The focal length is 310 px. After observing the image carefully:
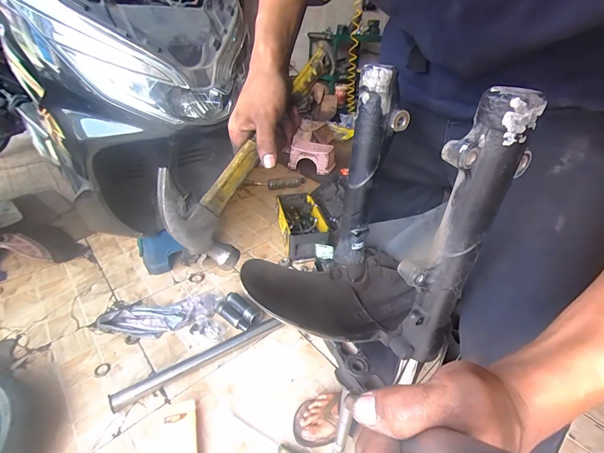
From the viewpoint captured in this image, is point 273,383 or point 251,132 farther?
point 273,383

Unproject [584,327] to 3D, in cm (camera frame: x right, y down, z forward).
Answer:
(17.2, 6.1, 18.9)

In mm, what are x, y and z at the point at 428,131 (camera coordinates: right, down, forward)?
(177, -133, 434)

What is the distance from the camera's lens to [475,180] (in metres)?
0.263

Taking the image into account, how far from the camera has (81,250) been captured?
128.4 cm

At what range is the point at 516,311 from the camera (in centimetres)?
30.0

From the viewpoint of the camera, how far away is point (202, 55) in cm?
62.0

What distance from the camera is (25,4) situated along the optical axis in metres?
0.592

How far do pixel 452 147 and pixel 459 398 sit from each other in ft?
0.620

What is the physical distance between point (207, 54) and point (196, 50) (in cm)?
2.0

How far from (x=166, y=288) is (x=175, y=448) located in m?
0.546

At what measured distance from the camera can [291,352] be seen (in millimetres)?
942

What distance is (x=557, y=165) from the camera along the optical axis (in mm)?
310

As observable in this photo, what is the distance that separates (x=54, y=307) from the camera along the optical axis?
3.362 feet

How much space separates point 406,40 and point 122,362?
1.026 m

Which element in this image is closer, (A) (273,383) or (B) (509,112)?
(B) (509,112)

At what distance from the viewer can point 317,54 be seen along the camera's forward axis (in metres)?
0.418

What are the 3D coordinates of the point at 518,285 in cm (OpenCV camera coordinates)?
(21.2, 5.8, 30.6)

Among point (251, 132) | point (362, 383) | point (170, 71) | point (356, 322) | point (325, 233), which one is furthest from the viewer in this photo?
point (325, 233)

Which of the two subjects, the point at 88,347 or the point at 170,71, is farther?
the point at 88,347

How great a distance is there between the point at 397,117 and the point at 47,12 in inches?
27.85

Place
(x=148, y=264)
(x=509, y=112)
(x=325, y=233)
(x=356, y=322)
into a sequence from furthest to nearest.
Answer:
(x=325, y=233)
(x=148, y=264)
(x=356, y=322)
(x=509, y=112)

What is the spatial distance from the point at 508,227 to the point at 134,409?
35.93 inches
